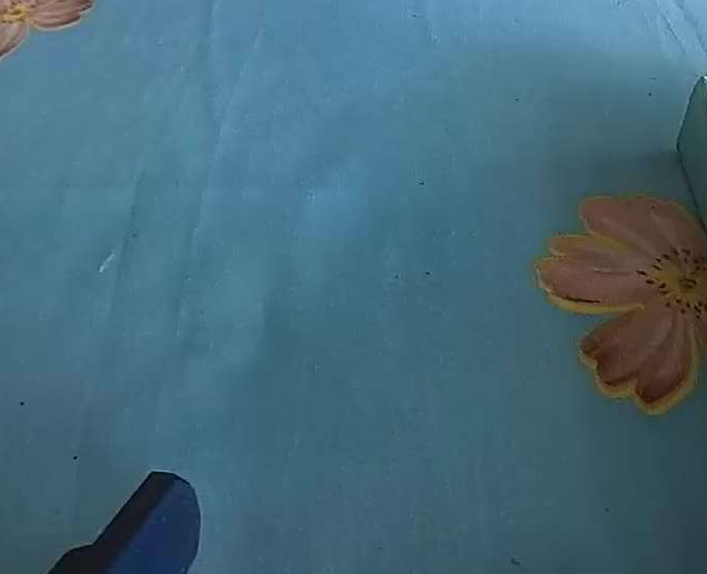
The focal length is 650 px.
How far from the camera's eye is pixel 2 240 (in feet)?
0.616

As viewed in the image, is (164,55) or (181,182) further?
(164,55)

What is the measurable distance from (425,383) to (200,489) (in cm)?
5.9

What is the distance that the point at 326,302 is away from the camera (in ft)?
0.549

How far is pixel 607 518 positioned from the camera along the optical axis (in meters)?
0.128

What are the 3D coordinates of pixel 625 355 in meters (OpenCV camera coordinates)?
(0.069, 0.018, 0.153)

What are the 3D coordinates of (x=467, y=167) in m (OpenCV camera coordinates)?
(0.034, -0.037, 0.193)

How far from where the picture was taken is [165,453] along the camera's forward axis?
0.145 metres

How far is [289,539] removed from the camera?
0.132 metres

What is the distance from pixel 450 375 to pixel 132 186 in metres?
0.116

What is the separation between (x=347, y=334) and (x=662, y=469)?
0.083 metres

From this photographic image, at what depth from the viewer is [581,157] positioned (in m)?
0.194

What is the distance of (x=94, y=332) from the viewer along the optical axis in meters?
0.166

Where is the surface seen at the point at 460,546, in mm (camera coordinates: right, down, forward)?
(21, 55, 128)

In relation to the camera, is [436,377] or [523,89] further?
[523,89]

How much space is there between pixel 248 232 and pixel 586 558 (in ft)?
0.403

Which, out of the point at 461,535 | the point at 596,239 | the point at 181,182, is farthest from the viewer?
the point at 181,182

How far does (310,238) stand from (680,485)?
0.381ft

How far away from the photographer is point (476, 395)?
149mm

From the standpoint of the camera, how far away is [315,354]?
0.158 meters

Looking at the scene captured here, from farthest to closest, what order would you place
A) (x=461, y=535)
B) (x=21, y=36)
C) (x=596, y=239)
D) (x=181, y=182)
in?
(x=21, y=36), (x=181, y=182), (x=596, y=239), (x=461, y=535)

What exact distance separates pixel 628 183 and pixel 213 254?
12.7cm
